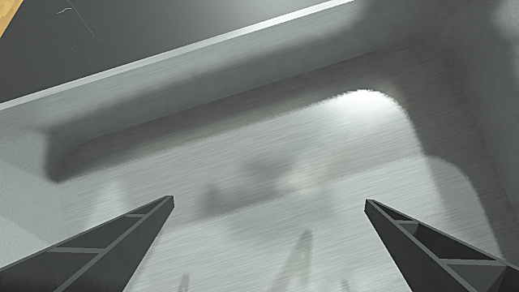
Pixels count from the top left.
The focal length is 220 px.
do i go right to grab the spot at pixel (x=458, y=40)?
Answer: yes
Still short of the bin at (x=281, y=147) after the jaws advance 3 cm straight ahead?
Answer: yes
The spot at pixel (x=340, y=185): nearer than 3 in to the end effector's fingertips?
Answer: yes
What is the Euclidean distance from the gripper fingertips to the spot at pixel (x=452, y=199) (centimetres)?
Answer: Close to 11.8 cm.
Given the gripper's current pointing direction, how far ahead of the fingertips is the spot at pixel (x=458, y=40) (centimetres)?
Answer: 5.6 cm forward.
